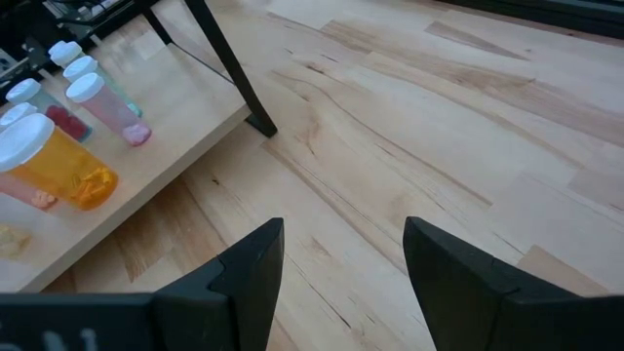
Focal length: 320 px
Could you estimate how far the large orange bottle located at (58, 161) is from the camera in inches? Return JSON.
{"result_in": 8.5}
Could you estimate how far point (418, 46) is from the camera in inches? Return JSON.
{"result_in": 12.1}
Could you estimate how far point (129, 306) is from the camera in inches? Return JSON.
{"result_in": 1.4}
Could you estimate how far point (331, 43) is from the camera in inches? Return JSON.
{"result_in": 13.9}
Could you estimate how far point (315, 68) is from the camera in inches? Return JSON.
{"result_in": 13.2}
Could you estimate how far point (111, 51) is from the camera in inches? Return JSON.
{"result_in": 21.7}
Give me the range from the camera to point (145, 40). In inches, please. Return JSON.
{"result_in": 20.8}
